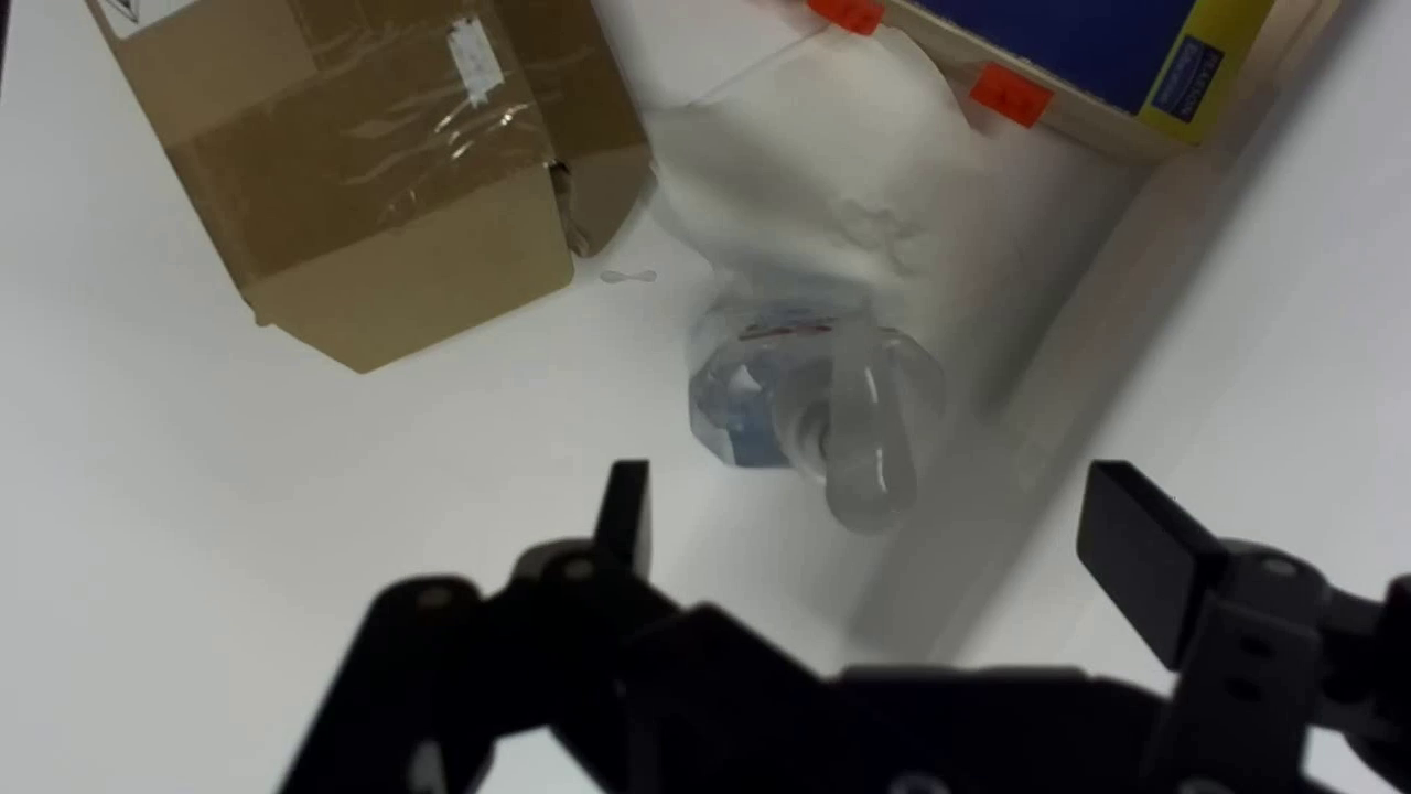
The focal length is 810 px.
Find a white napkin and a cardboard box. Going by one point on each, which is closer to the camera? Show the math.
White napkin: at (817, 153), depth ~ 31.5 cm
Cardboard box: at (409, 211), depth ~ 26.0 cm
Depths: 26.0 < 31.5
Closer: cardboard box
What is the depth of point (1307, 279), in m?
0.220
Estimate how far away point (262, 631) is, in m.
0.352
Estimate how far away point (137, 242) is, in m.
0.314
